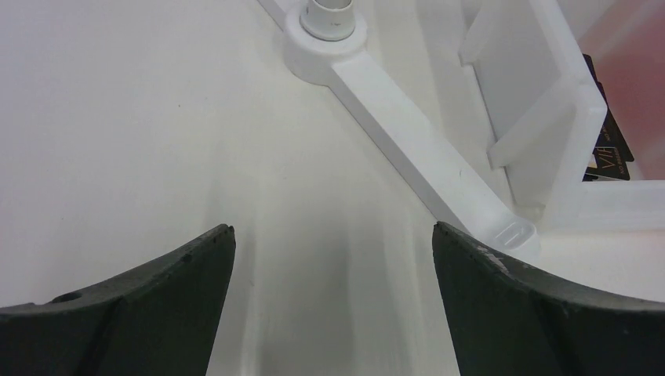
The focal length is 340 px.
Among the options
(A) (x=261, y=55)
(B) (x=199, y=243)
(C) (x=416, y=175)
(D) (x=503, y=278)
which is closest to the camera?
(D) (x=503, y=278)

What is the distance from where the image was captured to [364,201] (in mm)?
201

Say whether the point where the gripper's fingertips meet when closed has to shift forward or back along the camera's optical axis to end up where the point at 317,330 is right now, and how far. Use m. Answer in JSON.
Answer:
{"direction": "forward", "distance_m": 0.020}

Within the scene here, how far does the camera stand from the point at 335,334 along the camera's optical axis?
6.65 inches

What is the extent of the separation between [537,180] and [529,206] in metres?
0.019

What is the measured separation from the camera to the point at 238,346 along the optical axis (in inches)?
6.39

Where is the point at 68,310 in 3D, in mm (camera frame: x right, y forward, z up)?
(-49, 61, -22)

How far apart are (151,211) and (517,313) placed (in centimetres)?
18.1

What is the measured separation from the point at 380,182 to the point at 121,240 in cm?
14.7

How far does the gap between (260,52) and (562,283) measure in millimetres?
229

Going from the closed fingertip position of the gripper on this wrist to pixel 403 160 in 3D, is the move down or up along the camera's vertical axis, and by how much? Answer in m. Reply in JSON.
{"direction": "up", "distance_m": 0.035}

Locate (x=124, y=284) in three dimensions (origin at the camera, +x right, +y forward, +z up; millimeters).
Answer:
(-53, 84, -24)

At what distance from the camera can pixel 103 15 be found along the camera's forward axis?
0.795ft

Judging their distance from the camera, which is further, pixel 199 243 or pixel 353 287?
pixel 353 287

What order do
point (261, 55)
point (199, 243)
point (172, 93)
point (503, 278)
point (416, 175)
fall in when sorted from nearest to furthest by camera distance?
1. point (503, 278)
2. point (199, 243)
3. point (416, 175)
4. point (172, 93)
5. point (261, 55)

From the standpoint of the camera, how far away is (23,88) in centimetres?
21.0

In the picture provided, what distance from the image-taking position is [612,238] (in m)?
0.207

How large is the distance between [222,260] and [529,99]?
0.181 m

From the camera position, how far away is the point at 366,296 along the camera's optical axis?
0.585ft

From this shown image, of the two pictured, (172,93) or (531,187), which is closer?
(531,187)

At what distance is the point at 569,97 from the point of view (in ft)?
0.504

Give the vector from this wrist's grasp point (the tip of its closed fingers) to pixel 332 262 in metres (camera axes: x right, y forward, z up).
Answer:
(-0.001, 0.035, -0.021)

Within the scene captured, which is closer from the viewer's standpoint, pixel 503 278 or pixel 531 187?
pixel 503 278

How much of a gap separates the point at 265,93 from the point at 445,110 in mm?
125

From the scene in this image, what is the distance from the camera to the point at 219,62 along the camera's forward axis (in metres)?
0.234

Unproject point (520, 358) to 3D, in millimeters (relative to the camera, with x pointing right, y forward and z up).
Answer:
(43, 79, -40)

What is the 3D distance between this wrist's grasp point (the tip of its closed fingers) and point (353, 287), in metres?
0.046
